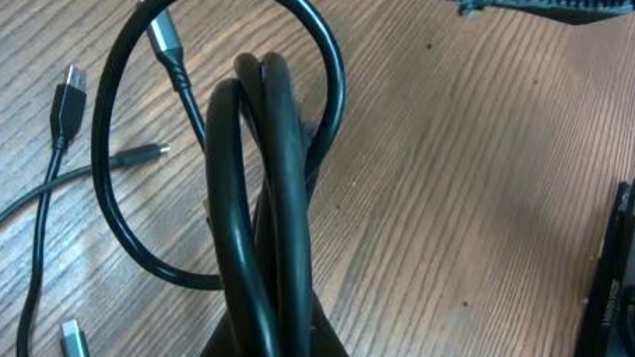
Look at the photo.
more remote of the spot at pixel (125, 119) and the spot at pixel (368, 261): spot at pixel (368, 261)
far object the spot at pixel (467, 205) vs the spot at pixel (38, 158): spot at pixel (467, 205)
distance the spot at pixel (182, 226) to the spot at pixel (125, 119) (m): 0.073
the spot at pixel (11, 114) depth (m): 0.235
the spot at pixel (73, 4) observed depth (m): 0.267
the spot at pixel (182, 226) z-depth (m): 0.263
range the spot at pixel (467, 205) to the spot at pixel (73, 4) (m): 0.317
